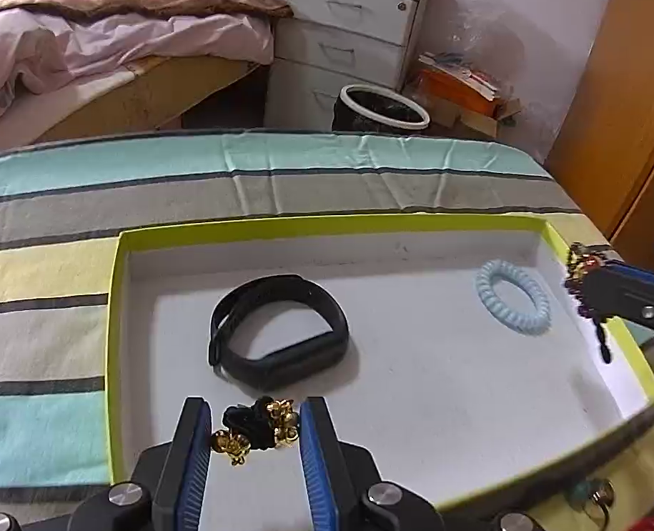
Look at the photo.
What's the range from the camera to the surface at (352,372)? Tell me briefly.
8.0 inches.
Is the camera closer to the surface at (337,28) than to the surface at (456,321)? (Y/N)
N
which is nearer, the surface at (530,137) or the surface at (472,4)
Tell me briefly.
Looks like the surface at (472,4).
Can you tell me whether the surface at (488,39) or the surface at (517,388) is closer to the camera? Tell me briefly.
Should be the surface at (517,388).
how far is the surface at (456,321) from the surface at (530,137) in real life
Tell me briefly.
They're about 62.4 inches apart.
